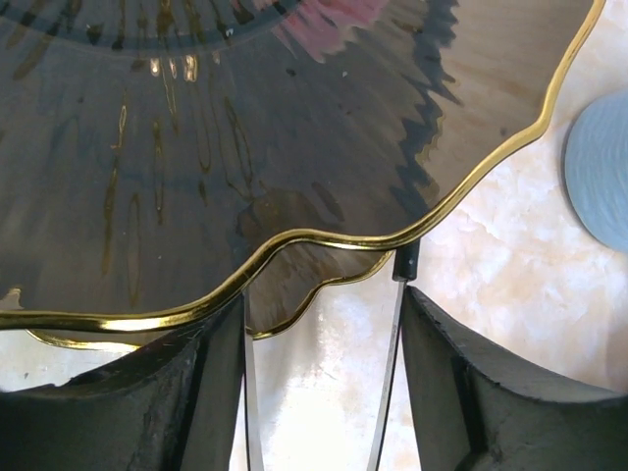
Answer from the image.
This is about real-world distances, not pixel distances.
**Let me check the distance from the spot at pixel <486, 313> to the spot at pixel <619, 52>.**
About 201 mm apart.

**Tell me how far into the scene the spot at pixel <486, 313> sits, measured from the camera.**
The spot at pixel <486, 313> sits about 234 mm away.

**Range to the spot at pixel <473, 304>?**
It's 232 mm away.

